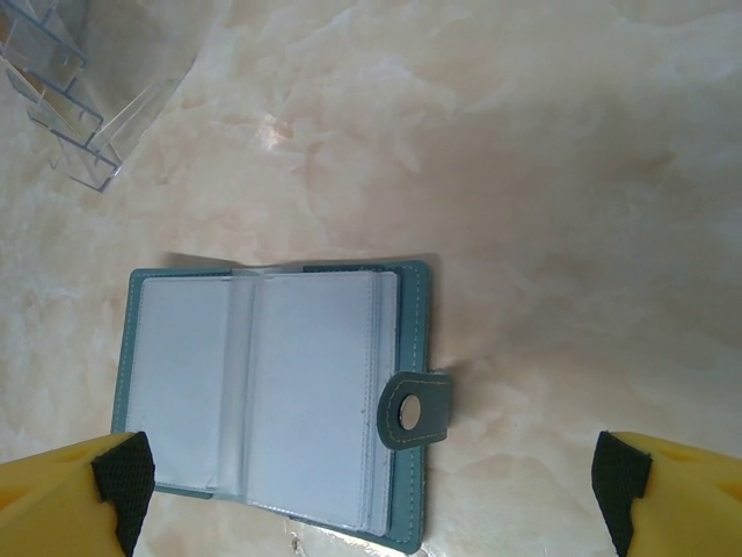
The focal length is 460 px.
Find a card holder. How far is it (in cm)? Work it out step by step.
Pixel: (256, 371)
Edges: (268, 508), (297, 273)
Apparent size = sqrt((297 - 268)^2 + (508 - 273)^2) = 237 px
Physical size: about 9.6 cm
Distance from the camera = focal length * physical size / apparent size = 460 * 9.6 / 237 = 18.6 cm
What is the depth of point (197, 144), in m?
0.25
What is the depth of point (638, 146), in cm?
14.6
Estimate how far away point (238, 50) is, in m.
0.24
